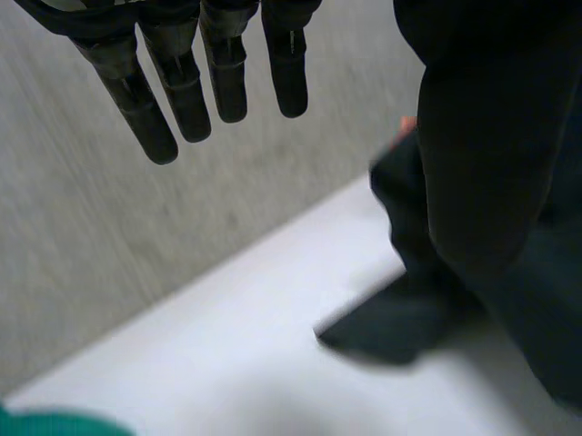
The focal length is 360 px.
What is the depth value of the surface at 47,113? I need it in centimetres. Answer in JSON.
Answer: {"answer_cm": 57.0}
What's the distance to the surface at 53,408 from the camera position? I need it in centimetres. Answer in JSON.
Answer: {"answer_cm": 43.1}
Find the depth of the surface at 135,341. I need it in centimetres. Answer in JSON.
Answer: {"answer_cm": 52.7}
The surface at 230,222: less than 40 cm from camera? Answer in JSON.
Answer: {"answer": false}
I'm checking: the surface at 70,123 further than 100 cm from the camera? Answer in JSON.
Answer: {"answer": false}
